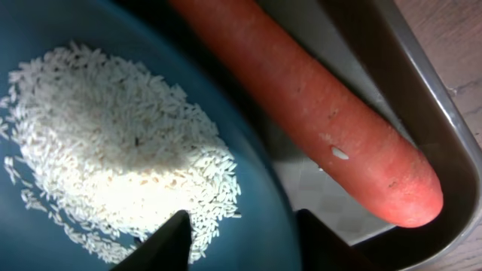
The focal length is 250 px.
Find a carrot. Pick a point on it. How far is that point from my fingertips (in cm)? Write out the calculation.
Where the fingertips would meet: at (240, 222), depth ≈ 9.5 cm
Carrot: at (380, 168), depth ≈ 8.1 cm
Ahead = object depth − fingertip depth = 8.1 − 9.5 = -1.4 cm
Right of the fingertips ≈ 4.7 cm
Down from the fingertips ≈ -2.3 cm
Total distance = √(ahead² + right² + down²) = √((-1.4)² + 4.7² + (-2.3)²) = 5.4 cm
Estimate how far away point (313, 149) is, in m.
0.085
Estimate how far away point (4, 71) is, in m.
0.107
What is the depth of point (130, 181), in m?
0.119
